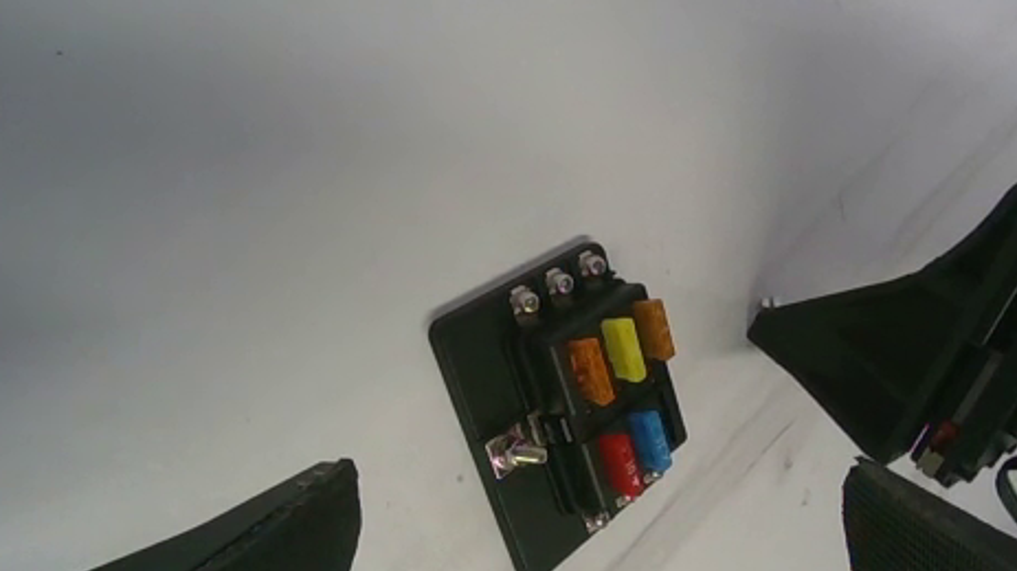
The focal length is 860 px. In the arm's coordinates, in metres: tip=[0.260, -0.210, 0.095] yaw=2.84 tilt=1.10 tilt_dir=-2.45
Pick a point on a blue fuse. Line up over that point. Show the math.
Blue fuse: pixel (646, 424)
Spot straight below the gripper: (314, 434)
Error right in the image ≈ 0.089 m
Error up in the image ≈ -0.002 m
Image right, in the arm's axes = (cos(yaw), sin(yaw)) = (cos(2.84), sin(2.84)) = (-0.955, 0.297)
Image up, in the arm's axes = (-sin(yaw), cos(yaw)) = (-0.297, -0.955)
Move = error right × image right + error up × image up = 0.089 × (-0.955, 0.297) + (-0.002) × (-0.297, -0.955) = (-0.084, 0.028) m
Goal = tip + move = (0.260, -0.210) + (-0.084, 0.028) = (0.176, -0.182) m
Length of the move = √((-0.084)² + 0.028²) = 0.089 m
Lined up already (within 0.02 m)? 0.089 ≥ 0.02, so no
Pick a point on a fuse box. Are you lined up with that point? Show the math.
Fuse box: pixel (552, 359)
Spot straight below the gripper: (314, 434)
Error right in the image ≈ 0.060 m
Error up in the image ≈ 0.018 m
Image right, in the arm's axes = (cos(yaw), sin(yaw)) = (cos(2.84), sin(2.84)) = (-0.955, 0.297)
Image up, in the arm's axes = (-sin(yaw), cos(yaw)) = (-0.297, -0.955)
Move = error right × image right + error up × image up = 0.060 × (-0.955, 0.297) + 0.018 × (-0.297, -0.955) = (-0.063, 0.001) m
Goal = tip + move = (0.260, -0.210) + (-0.063, 0.001) = (0.197, -0.209) m
Length of the move = √((-0.063)² + 0.001²) = 0.063 m
Lined up (within 0.02 m)? 0.063 ≥ 0.02, so no
